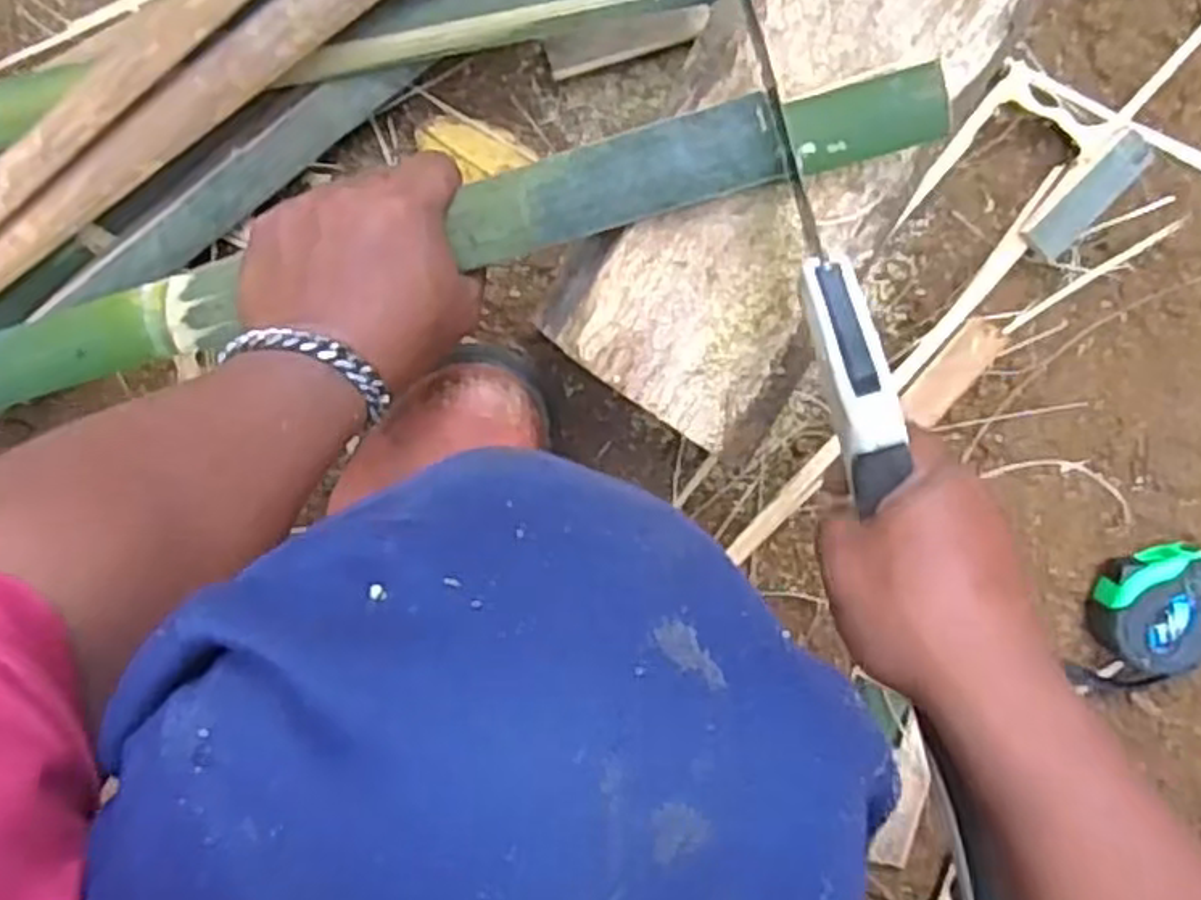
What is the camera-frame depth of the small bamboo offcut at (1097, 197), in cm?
56.6
